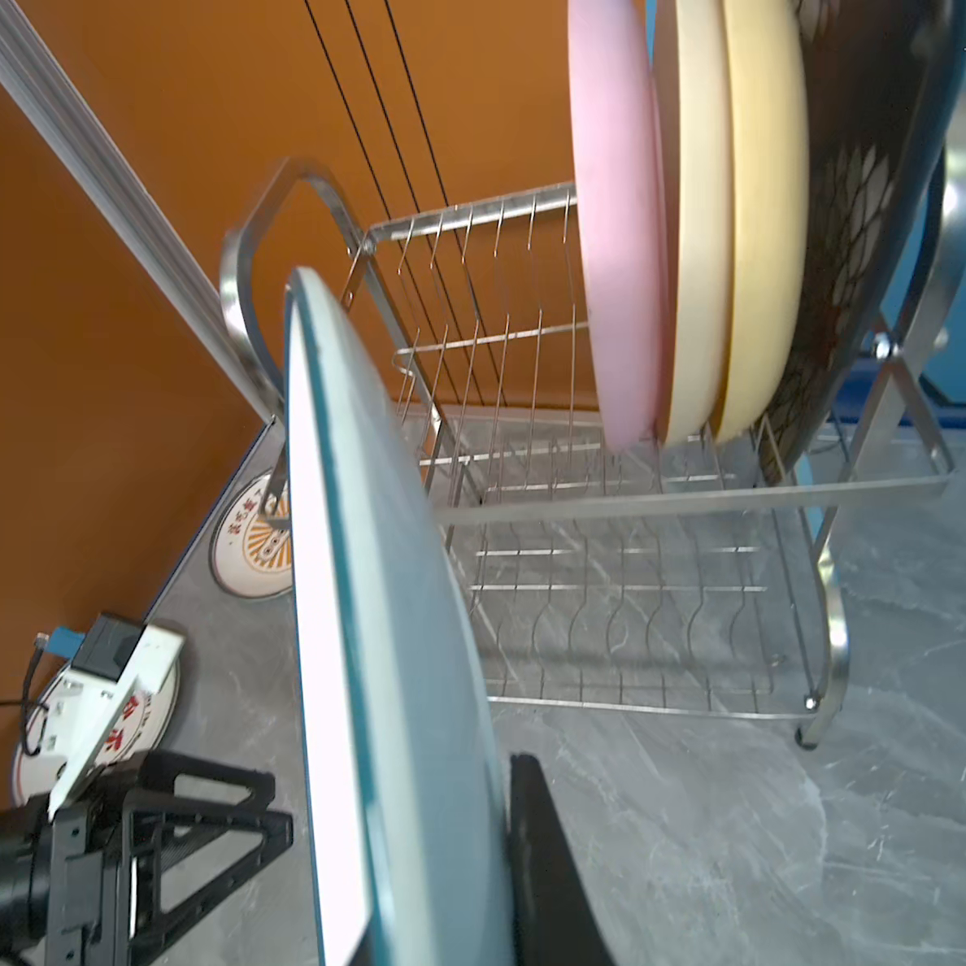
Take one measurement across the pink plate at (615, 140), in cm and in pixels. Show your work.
Actual span ~ 2.9 cm
Opposite edges: (579, 226), (662, 221)
Span in the image = sqrt((662 - 579)**2 + (226 - 221)**2) = 83 px
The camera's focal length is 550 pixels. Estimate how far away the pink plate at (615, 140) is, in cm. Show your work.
Depth = focal length * actual span / span in the image = 550 * 2.9 / 83 = 19.2 cm
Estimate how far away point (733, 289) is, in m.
0.186
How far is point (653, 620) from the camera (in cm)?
52.6
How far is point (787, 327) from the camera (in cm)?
19.8
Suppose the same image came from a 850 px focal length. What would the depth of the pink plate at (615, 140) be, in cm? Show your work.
Depth = focal length * actual span / span in the image = 850 * 2.9 / 83 = 29.7 cm
